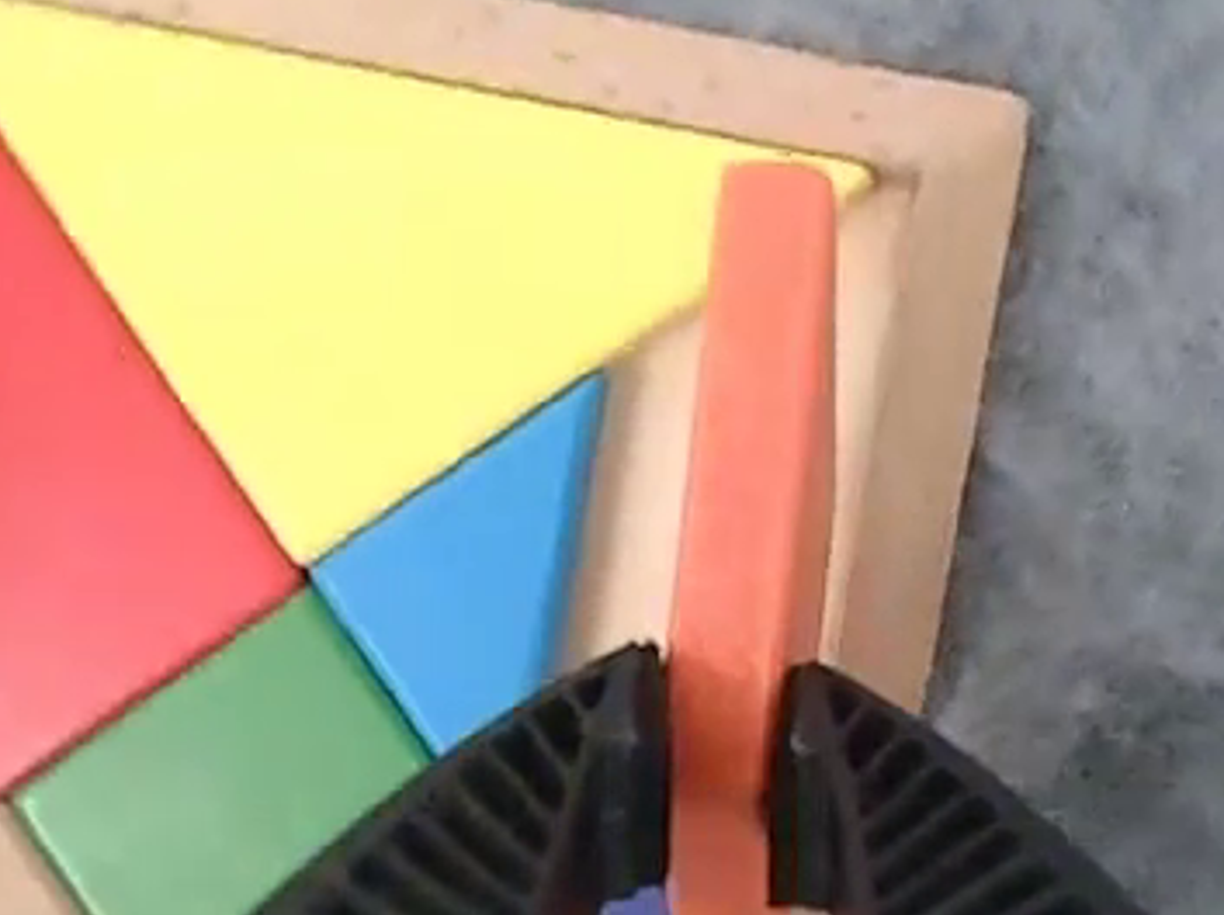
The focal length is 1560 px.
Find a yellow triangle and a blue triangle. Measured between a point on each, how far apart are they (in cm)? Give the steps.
Yellow triangle: at (376, 233), depth ≈ 15.4 cm
Blue triangle: at (487, 563), depth ≈ 15.4 cm
Offset across the image ≈ 3.4 cm
Depth offset = 15.4 − 15.4 = 0.0 cm
Total distance = √(offset across the image² + depth offset²) = √(3.4² + 0.0²) = 3.4 cm
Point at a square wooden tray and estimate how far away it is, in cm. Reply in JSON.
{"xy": [965, 320], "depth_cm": 15.7}
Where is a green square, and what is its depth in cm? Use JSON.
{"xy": [220, 788], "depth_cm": 15.0}
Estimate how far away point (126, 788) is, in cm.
15.0
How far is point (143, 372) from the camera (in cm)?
15.2
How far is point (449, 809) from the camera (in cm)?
10.5
